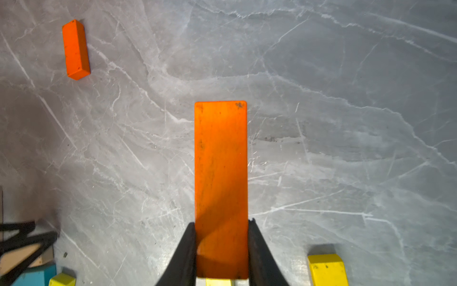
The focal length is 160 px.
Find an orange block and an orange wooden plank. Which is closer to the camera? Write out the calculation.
Orange block: pixel (76, 58), depth ≈ 25.3 cm
Orange wooden plank: pixel (221, 117), depth ≈ 8.5 cm
Compare the depths: 8.5 < 25.3
Closer to the camera: orange wooden plank
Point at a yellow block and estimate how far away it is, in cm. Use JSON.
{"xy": [327, 269], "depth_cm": 15.6}
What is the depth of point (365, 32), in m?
0.183
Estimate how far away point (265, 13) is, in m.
0.211
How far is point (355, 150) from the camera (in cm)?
17.4
